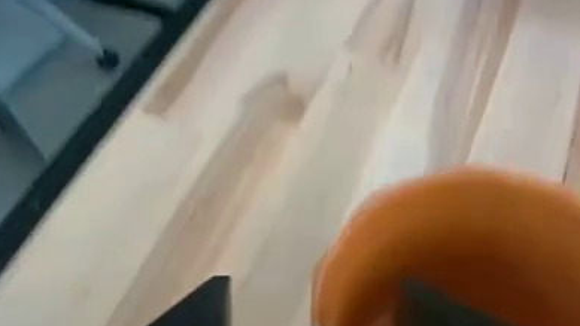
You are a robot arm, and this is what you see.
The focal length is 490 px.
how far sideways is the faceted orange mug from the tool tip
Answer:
Right 1.9 inches.
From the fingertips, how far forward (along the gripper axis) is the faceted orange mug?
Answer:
1.3 inches.
